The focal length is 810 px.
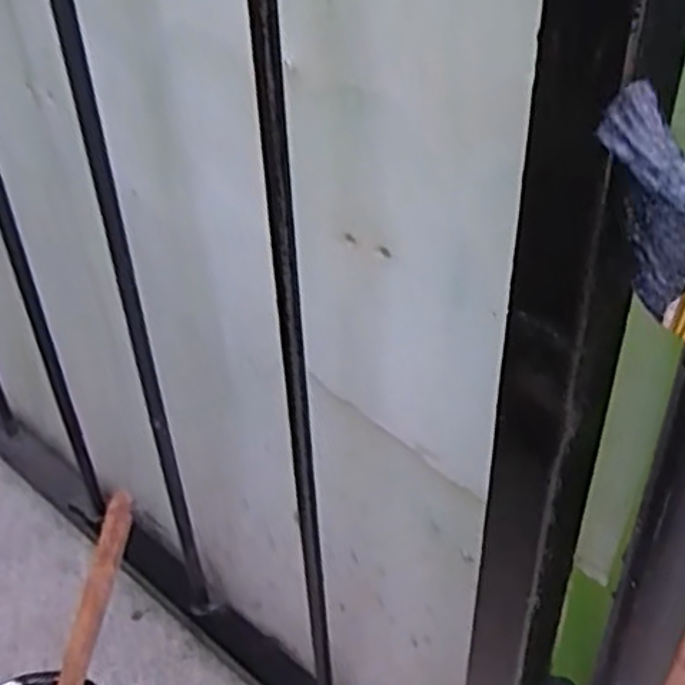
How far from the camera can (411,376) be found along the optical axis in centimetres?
42.9

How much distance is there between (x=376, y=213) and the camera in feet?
1.30

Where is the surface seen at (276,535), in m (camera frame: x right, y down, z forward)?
(-0.045, 0.151, 0.642)

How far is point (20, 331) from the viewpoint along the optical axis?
34.92 inches

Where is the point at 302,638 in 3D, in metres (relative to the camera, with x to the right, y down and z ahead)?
(-0.028, 0.240, 0.659)

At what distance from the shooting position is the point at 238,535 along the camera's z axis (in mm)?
672

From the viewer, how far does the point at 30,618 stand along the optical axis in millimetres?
812

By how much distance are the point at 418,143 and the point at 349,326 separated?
0.398ft

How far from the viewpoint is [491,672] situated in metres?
0.38

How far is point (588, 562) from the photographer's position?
36.4cm

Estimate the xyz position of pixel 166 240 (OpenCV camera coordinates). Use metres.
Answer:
(-0.108, -0.064, 0.581)

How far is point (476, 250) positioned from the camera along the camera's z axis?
364 millimetres

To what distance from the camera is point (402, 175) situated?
0.37 metres
